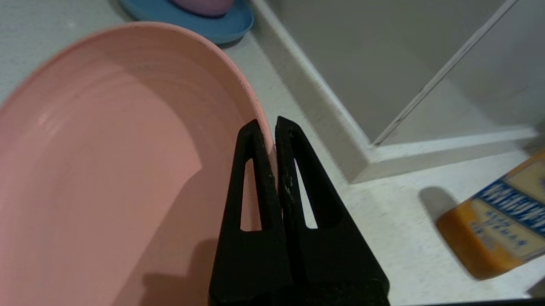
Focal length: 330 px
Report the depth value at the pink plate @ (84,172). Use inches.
approximately 7.0 inches
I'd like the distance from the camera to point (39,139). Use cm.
approximately 18.1 centimeters
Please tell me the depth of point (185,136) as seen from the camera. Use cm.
approximately 16.5 centimeters
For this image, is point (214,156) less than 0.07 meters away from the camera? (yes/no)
no
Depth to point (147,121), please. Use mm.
approximately 175 millimeters
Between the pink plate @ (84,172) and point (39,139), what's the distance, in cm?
approximately 3.5 centimeters
